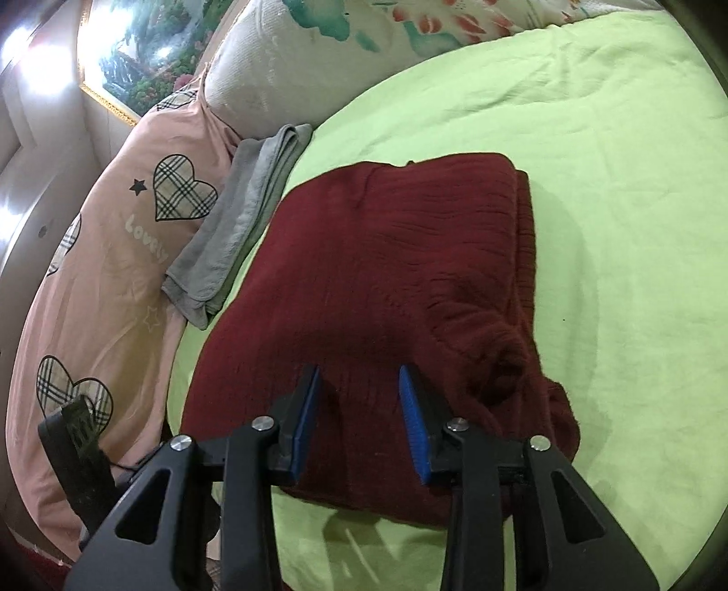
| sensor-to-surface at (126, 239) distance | 45 centimeters. |
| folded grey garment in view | Yes. |
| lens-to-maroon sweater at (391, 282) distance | 14 centimeters. |
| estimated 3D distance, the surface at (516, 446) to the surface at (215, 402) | 15 centimeters. |
